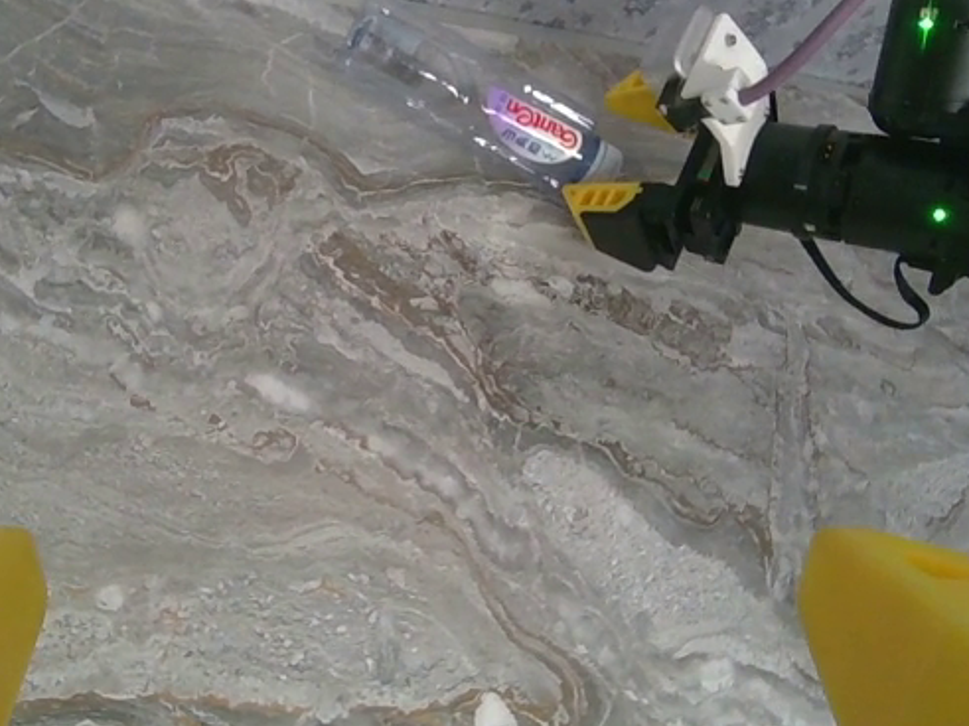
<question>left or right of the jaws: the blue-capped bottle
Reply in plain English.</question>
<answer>From the hand's current position, the blue-capped bottle is to the right.</answer>
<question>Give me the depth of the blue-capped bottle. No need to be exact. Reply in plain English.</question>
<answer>The image puts the blue-capped bottle at a depth of 46 centimetres.</answer>
